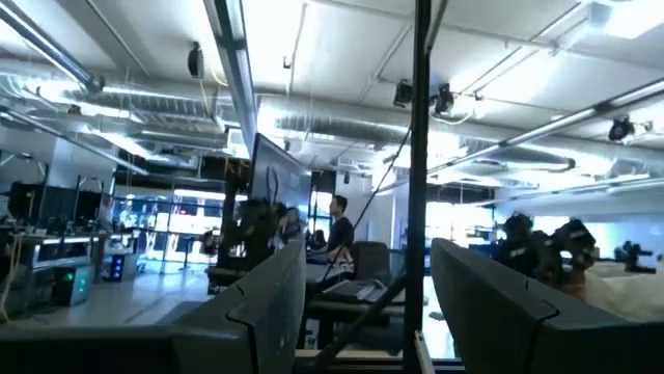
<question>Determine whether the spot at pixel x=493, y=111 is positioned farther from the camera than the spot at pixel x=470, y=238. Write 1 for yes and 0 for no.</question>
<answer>0</answer>
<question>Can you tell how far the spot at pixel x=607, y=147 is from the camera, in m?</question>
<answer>Around 4.76 metres</answer>
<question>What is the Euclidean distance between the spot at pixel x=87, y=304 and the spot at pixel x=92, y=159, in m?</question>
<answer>Around 2.29 metres</answer>
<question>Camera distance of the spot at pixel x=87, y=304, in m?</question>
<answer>Around 3.91 metres</answer>
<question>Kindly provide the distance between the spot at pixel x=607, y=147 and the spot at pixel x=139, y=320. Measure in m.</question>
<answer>Around 6.43 metres</answer>
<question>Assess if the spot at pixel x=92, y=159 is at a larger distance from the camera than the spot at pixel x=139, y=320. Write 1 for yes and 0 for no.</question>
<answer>1</answer>
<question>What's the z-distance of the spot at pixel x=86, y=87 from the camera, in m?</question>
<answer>Around 3.72 metres</answer>
